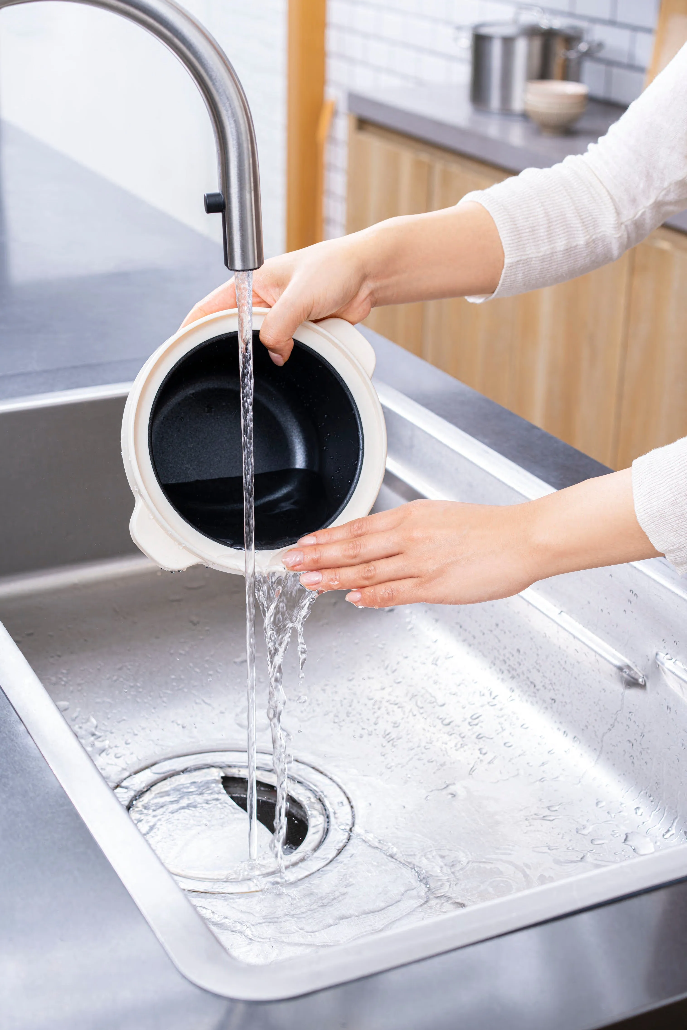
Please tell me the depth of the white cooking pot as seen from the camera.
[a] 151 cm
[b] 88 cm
[a]
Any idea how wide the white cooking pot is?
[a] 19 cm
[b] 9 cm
[a]
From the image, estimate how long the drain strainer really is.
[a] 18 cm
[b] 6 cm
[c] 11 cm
[a]
